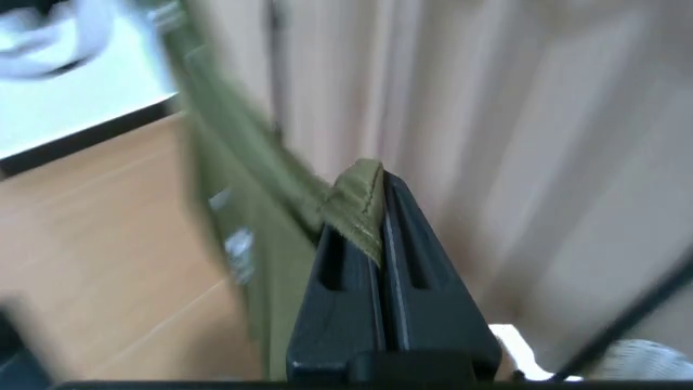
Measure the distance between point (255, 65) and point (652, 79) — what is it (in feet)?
3.07

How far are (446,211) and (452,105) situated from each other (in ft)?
0.96

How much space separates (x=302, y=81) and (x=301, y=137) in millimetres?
205

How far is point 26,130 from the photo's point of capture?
5.047ft

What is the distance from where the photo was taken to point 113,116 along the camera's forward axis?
5.668ft

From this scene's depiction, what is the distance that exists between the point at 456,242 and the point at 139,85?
65.51 inches

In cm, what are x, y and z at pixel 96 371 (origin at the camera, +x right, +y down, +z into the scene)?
(-68.7, 49.0, 97.2)

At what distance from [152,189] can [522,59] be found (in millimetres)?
1415

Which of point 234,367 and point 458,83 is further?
point 234,367

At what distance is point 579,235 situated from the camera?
68.3cm

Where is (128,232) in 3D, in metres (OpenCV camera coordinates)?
(-0.801, 0.139, 1.307)

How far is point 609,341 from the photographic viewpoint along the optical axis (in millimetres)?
472

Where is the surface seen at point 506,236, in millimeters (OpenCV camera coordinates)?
(370, 94, 799)

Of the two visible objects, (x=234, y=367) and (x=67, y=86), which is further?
(x=67, y=86)

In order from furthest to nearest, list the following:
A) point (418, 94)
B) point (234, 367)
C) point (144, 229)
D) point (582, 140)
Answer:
point (144, 229)
point (234, 367)
point (418, 94)
point (582, 140)

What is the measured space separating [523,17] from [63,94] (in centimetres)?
183.9

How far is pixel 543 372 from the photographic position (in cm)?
98.1

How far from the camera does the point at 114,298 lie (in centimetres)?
112.6

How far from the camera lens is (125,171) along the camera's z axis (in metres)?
1.53

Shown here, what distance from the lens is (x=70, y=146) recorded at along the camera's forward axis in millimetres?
1647

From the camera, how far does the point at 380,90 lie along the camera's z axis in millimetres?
806

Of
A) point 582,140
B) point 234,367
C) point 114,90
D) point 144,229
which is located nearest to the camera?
point 582,140

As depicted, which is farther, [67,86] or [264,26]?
[67,86]
